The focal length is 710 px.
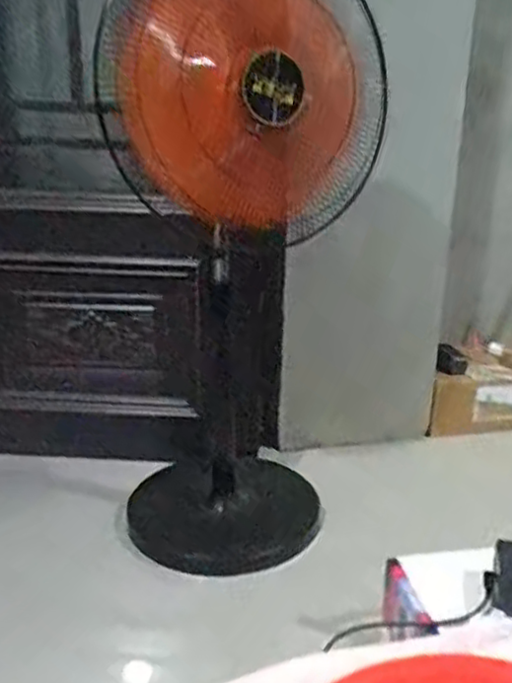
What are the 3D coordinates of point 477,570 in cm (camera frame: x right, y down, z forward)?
(24.5, 25.4, 76.7)

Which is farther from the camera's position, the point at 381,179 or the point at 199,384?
the point at 199,384

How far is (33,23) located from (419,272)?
35.41 inches

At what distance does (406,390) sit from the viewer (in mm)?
1685

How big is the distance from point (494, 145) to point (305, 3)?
85.5 cm

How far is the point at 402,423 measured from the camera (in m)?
1.71

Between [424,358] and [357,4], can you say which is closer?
[357,4]

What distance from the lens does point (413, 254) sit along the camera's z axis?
1532 mm

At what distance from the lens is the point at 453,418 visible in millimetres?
1717

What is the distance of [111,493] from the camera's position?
163.8 cm

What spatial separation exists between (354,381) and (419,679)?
121.9 centimetres

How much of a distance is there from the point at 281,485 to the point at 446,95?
0.85 m

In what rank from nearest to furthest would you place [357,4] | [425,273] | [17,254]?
1. [357,4]
2. [17,254]
3. [425,273]

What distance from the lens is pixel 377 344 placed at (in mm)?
1617

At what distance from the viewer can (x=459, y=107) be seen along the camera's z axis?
4.755 ft

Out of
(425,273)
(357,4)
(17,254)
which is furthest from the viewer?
(425,273)

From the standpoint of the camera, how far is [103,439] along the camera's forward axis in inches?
64.76

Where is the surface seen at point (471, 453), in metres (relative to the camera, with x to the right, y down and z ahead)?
(0.538, 0.280, 1.741)

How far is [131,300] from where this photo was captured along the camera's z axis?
1.49m

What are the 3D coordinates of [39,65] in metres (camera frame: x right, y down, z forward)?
(-0.387, -0.495, 1.295)

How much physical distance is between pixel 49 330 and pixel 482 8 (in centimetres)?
118.1

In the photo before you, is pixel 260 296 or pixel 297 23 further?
pixel 260 296

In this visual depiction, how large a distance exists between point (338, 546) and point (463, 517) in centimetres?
32.3
